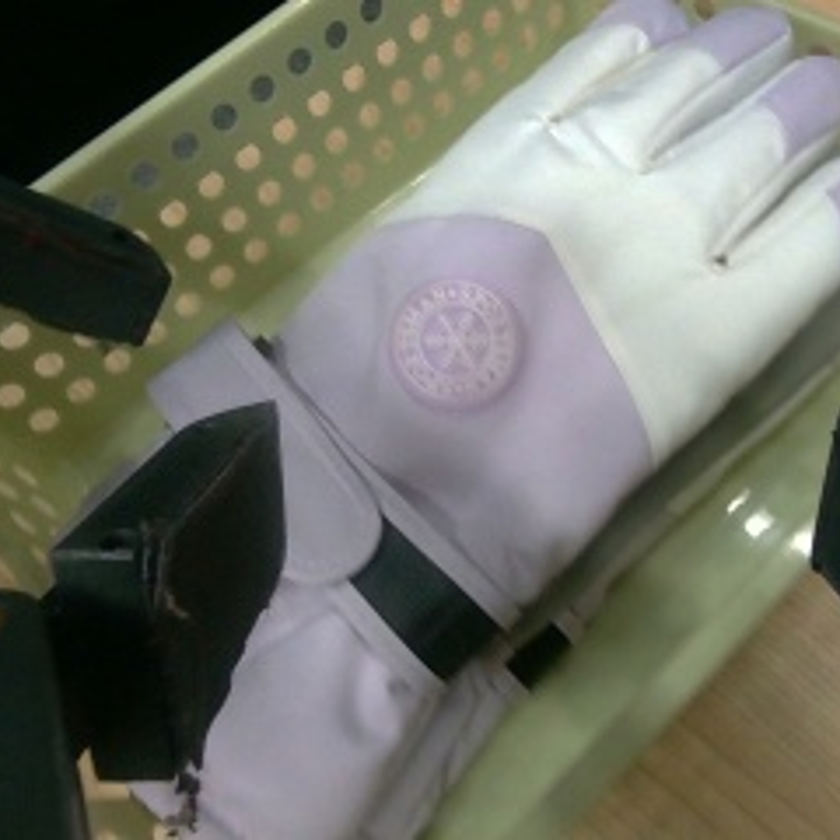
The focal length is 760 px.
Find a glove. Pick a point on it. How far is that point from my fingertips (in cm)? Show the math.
Where the fingertips would meet: pixel (534, 463), depth ~ 11.2 cm
Glove: pixel (596, 271), depth ~ 17.3 cm
Forward = object depth - fingertip depth = 17.3 - 11.2 = 6.1 cm
Right of the fingertips ~ 1.9 cm
Down from the fingertips ~ -4.0 cm
Total distance = sqrt(forward**2 + right**2 + down**2) = sqrt(6.1**2 + 1.9**2 + (-4.0)**2) = 7.5 cm
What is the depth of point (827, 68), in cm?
19.5
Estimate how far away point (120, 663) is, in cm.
6.7
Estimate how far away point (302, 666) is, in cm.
15.1
